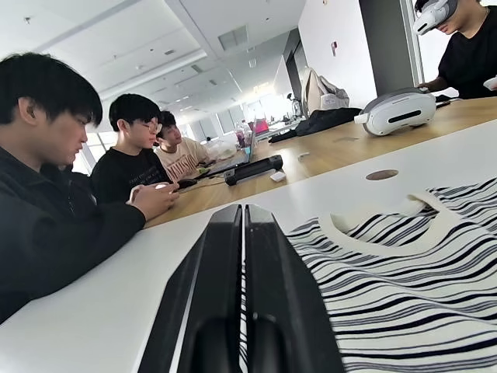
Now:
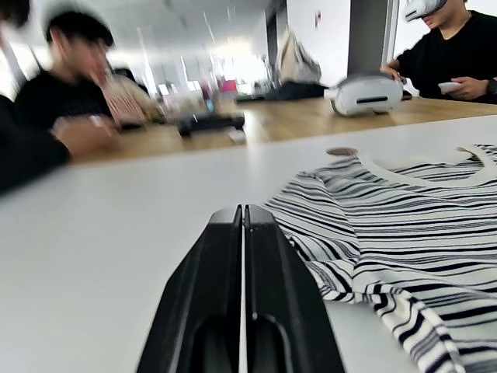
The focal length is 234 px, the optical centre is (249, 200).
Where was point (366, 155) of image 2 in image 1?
[409, 175]
